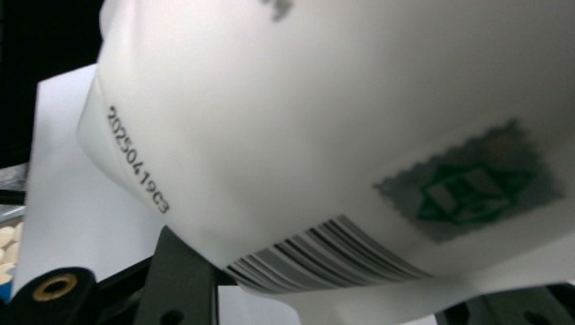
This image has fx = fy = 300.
Could you check which is nearer to the camera, point 67,206 or point 71,92? Reply in plain English.
=> Point 67,206 is closer.
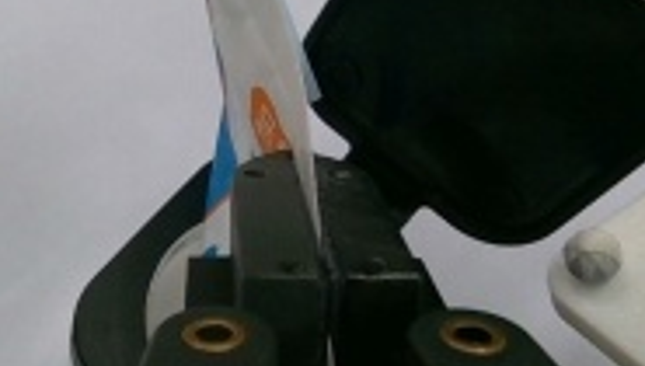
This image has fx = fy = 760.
Could you check which is nearer to the camera, point 141,81 or point 559,40? Reply in plain English.
=> Point 559,40 is closer.
